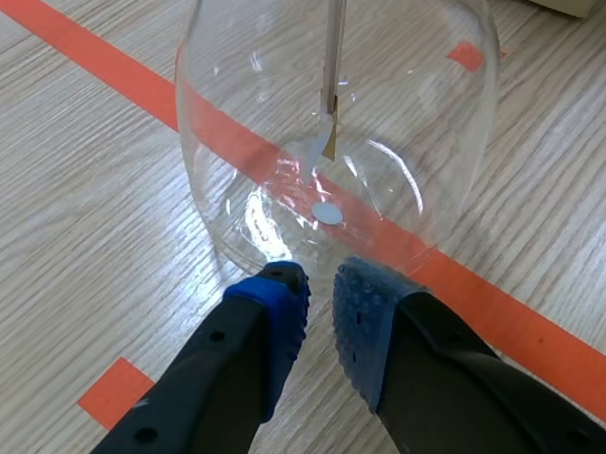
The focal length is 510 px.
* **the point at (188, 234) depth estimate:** 7.5 in.
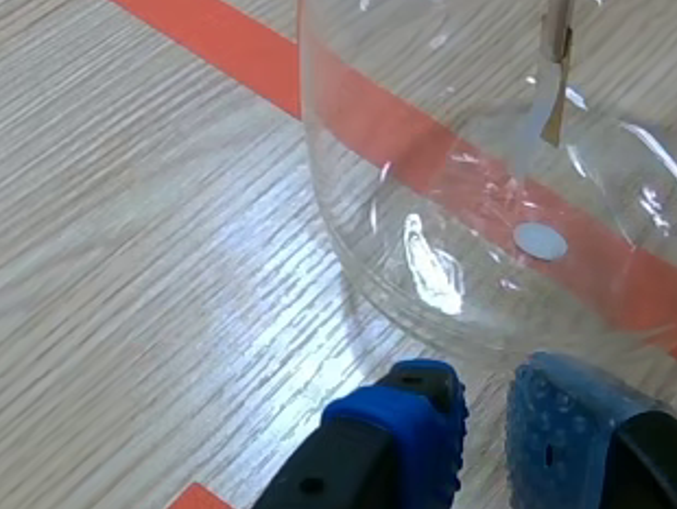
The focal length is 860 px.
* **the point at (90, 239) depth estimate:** 8.1 in.
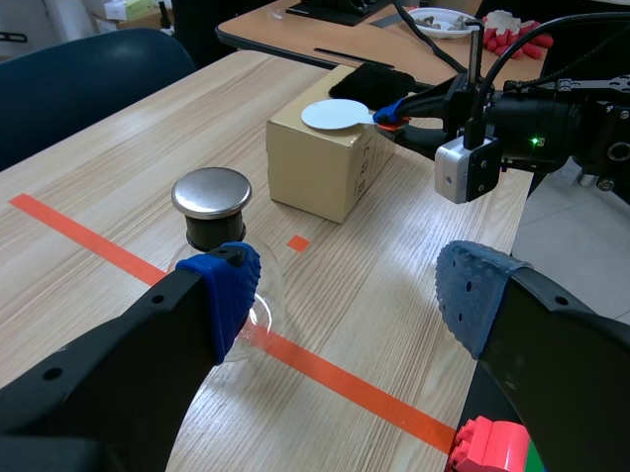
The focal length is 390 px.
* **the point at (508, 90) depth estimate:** 11.7 in.
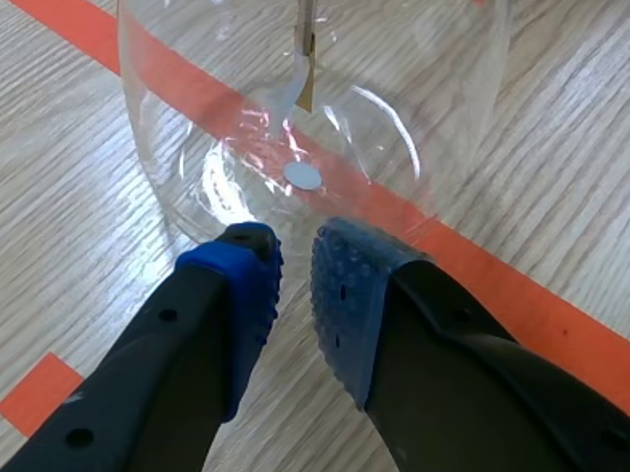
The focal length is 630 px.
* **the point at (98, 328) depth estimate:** 6.6 in.
